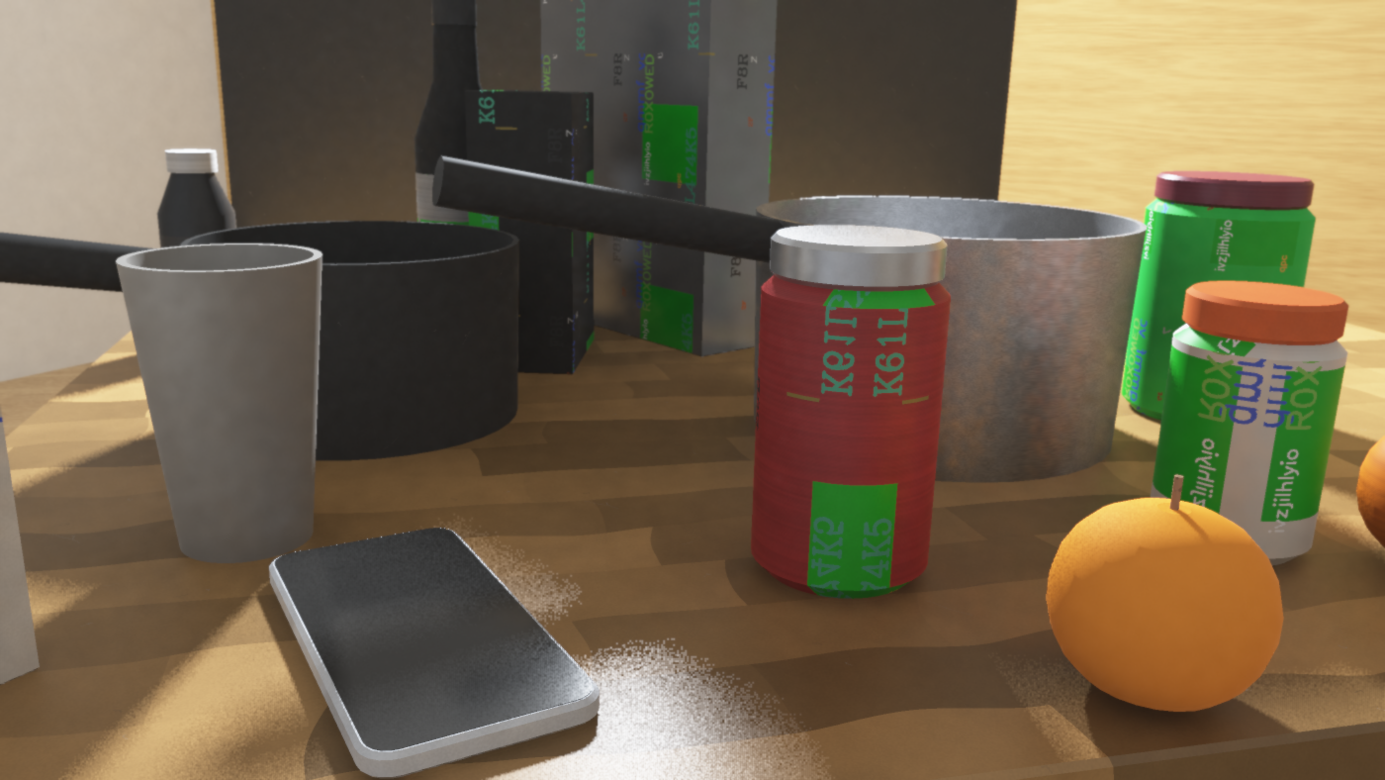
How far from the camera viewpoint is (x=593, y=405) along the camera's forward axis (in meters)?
0.630

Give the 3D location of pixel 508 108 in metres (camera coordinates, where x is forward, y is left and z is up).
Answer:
(0.653, 0.109, 0.167)

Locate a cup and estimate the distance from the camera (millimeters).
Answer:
(230, 390), 391 millimeters

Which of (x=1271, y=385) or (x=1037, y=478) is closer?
(x=1271, y=385)

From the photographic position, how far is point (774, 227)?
0.537m

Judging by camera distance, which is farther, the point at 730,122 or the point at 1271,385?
the point at 730,122

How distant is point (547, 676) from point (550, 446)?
240 millimetres

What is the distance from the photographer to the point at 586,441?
1.853 feet

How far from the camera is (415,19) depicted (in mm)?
1267

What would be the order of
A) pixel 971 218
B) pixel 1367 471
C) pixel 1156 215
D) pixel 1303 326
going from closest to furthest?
pixel 1303 326 < pixel 1367 471 < pixel 1156 215 < pixel 971 218

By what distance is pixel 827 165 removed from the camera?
1426mm

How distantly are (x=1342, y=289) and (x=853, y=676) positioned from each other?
8.744 feet

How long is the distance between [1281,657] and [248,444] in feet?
1.197

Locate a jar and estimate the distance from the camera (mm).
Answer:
(849,407), 372 mm

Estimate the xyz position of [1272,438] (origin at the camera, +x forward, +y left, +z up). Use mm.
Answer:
(413, -218, -18)

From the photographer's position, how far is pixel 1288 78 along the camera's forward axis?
2.509 meters

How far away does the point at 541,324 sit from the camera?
687 mm

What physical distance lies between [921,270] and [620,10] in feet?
1.520

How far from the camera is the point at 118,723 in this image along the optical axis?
310 millimetres
